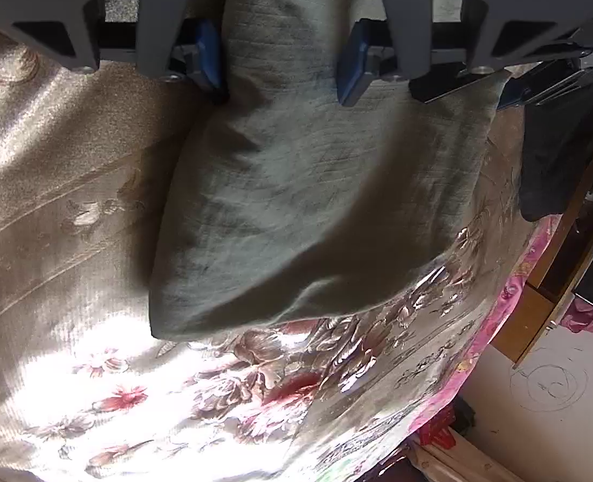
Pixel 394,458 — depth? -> 1822 mm
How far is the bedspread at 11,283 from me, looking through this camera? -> 131 mm
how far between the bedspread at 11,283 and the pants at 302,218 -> 124 mm
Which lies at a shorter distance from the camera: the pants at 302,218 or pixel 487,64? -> pixel 487,64
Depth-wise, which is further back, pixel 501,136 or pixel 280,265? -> pixel 501,136
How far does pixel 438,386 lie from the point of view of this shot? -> 893 mm
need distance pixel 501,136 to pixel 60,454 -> 458 mm
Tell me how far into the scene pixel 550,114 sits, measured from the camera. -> 368 mm
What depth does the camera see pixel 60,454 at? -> 208 mm
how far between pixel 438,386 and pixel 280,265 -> 871 mm
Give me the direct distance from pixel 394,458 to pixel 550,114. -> 1942 mm
